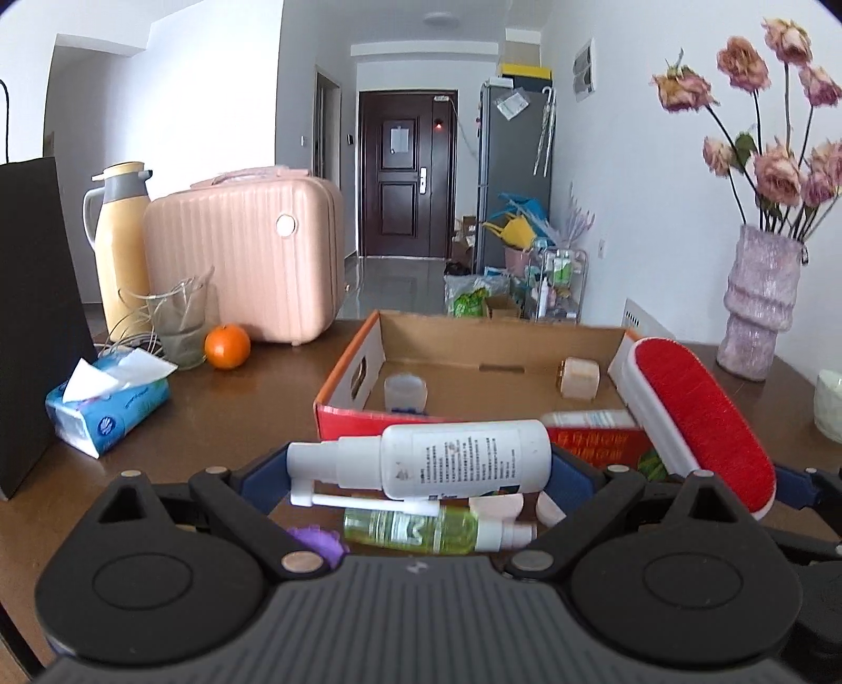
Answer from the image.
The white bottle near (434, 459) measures 2.6 centimetres across.
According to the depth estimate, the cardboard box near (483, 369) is 49.9 centimetres from the camera.
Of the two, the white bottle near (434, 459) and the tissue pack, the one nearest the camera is the white bottle.
